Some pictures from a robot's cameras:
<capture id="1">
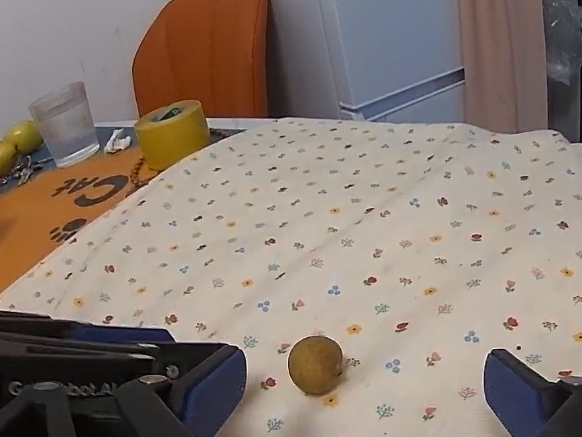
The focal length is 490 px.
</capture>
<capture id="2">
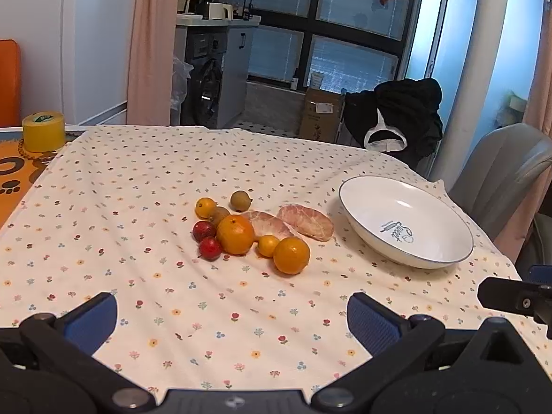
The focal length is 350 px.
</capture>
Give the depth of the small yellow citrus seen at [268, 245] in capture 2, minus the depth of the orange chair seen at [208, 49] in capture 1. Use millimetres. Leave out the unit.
-698
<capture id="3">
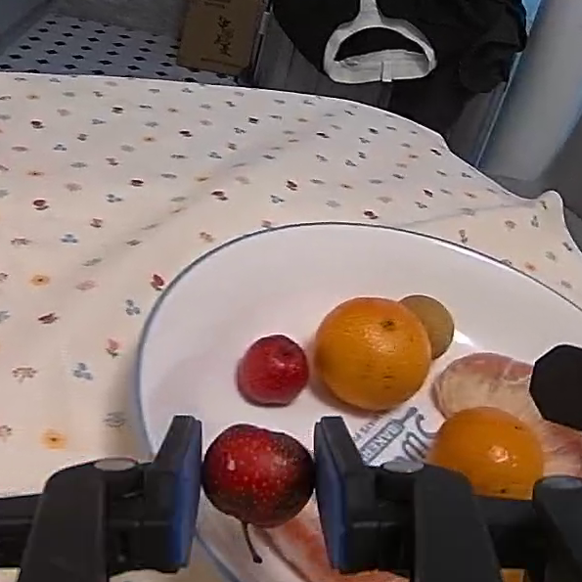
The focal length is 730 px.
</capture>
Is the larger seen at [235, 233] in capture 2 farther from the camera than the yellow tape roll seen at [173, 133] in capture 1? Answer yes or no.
no
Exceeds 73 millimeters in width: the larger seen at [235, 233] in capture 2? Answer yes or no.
no
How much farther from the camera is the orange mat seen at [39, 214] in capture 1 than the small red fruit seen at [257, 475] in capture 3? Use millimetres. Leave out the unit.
342
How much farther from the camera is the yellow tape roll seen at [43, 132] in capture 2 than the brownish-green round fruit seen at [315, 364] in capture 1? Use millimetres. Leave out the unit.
304
